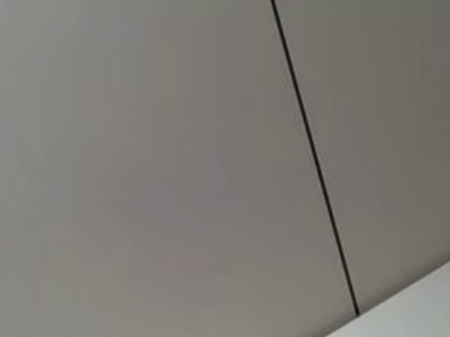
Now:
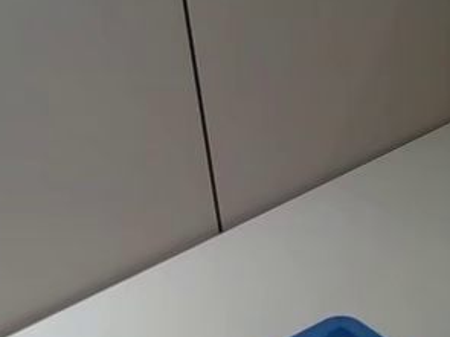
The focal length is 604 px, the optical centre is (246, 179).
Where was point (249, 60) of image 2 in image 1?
[366, 149]
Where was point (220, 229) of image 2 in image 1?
[357, 312]
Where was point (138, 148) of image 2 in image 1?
[273, 244]
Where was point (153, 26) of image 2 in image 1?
[276, 134]
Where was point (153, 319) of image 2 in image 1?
out of view
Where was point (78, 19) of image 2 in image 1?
[211, 138]
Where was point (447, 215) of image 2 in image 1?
out of view
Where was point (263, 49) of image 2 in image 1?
[378, 138]
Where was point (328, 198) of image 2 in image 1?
out of view
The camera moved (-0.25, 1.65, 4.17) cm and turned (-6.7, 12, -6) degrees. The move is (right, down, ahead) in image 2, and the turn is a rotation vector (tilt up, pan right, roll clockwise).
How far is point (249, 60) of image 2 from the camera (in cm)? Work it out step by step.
Same point in image 1: (366, 149)
Lens distortion: small
Without the rotation = (366, 149) rotated by (6.7, -12, 6) degrees = (245, 85)
Parallax in y = 85 - 60 = 25 px
Pixels from centre = 85 - 179 = -94 px
Depth = (focal length * move down - pixels from centre * move ahead) / parallax = (604 * 1.65 - (-94) * 4.17) / 25 = (996.6 - (-391.98)) / 25 = 1388.58 / 25 = 55.5 cm
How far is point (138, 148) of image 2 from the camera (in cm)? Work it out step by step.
Same point in image 1: (273, 244)
Lens distortion: small
Without the rotation = (273, 244) rotated by (6.7, -12, 6) degrees = (143, 169)
Parallax in y = 169 - 148 = 21 px
Pixels from centre = 169 - 179 = -10 px
Depth = (focal length * move down - pixels from centre * move ahead) / parallax = (604 * 1.65 - (-10) * 4.17) / 21 = (996.6 - (-41.7)) / 21 = 1038.3 / 21 = 49.4 cm
